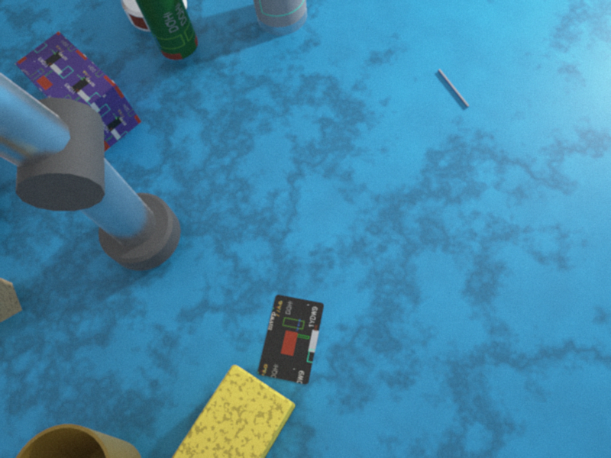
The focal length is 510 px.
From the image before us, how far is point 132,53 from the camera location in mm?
697

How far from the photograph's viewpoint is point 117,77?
2.244 feet

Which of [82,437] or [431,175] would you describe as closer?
[82,437]

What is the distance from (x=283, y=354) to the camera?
526mm

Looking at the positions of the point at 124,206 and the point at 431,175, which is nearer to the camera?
the point at 124,206

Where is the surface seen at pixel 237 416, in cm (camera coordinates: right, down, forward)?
(-6.4, 17.4, 47.0)

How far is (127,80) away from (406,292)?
18.12 inches

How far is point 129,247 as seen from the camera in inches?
21.61

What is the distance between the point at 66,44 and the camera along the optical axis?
0.61 metres

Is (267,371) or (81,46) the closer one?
(267,371)

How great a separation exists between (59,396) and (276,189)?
0.32 m

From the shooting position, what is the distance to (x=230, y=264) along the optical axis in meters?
0.57

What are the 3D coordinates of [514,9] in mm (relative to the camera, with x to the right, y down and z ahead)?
(277, -292, 672)

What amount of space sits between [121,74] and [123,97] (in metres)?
0.10

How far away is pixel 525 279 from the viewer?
0.54m

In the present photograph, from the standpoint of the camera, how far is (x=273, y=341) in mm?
532

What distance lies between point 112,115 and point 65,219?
0.451 ft

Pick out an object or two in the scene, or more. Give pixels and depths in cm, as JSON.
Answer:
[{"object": "card", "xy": [291, 339], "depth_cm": 53.2}, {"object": "box", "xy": [79, 84], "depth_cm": 58.6}]
